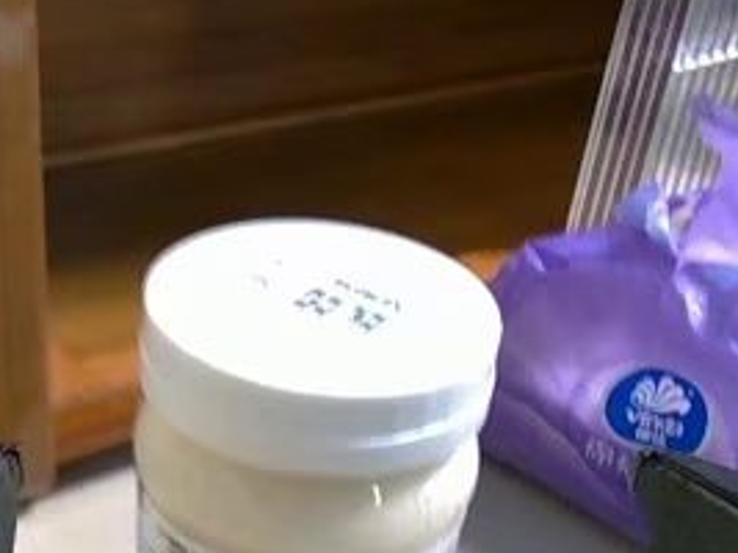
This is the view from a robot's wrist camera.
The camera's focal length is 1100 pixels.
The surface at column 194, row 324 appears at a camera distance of 15.4 cm.
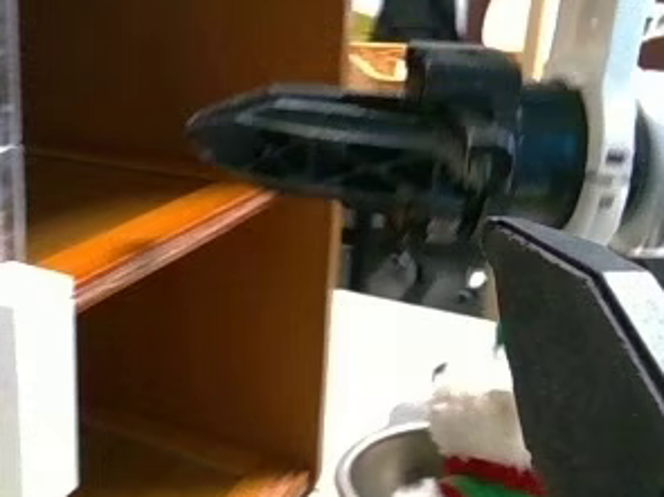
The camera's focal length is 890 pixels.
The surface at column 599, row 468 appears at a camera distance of 8.9 cm.
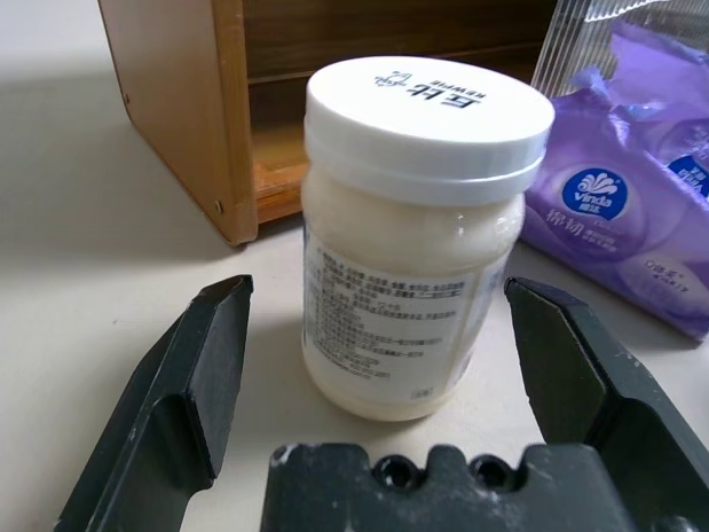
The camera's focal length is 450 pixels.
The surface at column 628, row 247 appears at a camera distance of 17.3 cm.
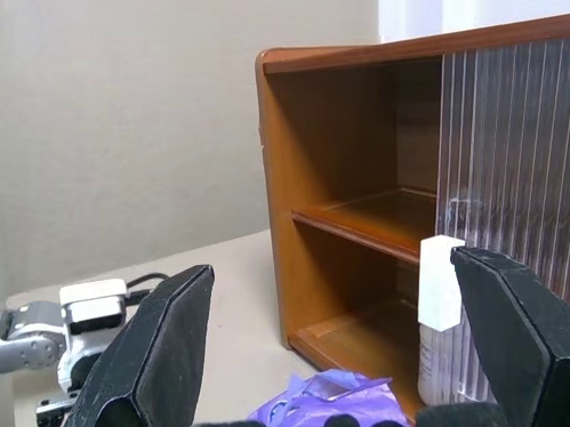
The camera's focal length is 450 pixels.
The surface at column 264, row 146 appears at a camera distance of 36.5 cm.
